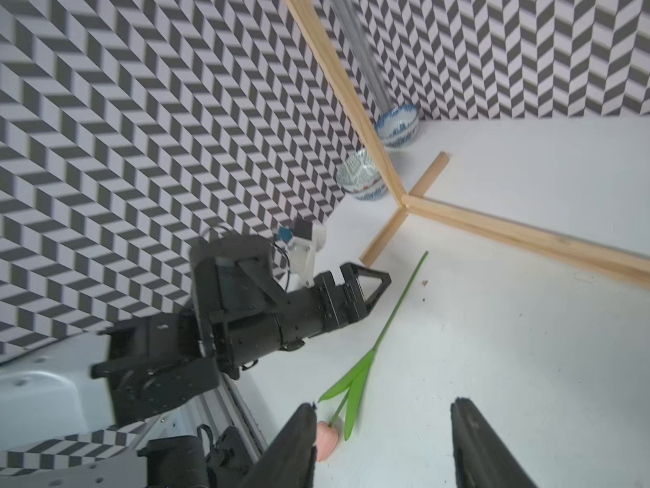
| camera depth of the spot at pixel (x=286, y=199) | 25.2 inches |
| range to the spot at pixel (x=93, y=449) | 22.9 inches |
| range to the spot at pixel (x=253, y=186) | 23.2 inches |
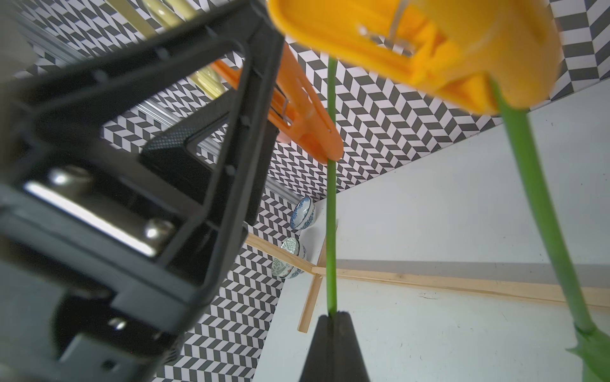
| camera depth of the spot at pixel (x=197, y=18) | 2.7 inches |
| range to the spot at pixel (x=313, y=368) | 2.5 inches |
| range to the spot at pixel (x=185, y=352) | 21.3 inches |
